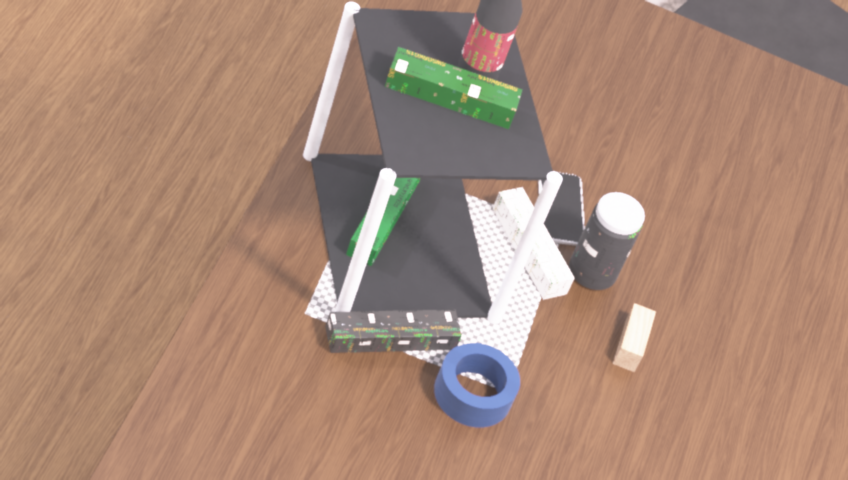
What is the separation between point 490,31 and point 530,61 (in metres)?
0.636

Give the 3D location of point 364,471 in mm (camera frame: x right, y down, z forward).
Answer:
(-82, 320, 2762)

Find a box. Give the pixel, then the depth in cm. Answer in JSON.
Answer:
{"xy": [453, 88], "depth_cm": 275.3}

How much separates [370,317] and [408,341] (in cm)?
6.5

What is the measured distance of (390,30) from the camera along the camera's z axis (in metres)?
2.854

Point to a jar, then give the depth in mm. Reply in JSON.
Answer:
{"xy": [606, 241], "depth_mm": 2980}

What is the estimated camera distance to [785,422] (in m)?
2.994

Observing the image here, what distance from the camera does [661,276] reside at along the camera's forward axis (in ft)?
10.241

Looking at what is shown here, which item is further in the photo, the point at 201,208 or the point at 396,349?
the point at 201,208

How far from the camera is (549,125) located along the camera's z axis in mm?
3275

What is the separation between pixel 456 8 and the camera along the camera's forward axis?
3.401m

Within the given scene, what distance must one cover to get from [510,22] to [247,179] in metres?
1.427

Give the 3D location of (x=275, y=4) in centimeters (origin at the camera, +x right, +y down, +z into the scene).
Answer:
(-32.7, -51.8, 439.3)

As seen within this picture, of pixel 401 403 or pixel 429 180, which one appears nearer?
pixel 401 403

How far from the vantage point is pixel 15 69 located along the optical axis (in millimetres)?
4095

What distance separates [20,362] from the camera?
364.8cm

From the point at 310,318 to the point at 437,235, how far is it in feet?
0.878

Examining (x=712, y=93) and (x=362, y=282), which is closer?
(x=362, y=282)

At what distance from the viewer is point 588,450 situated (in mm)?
2875
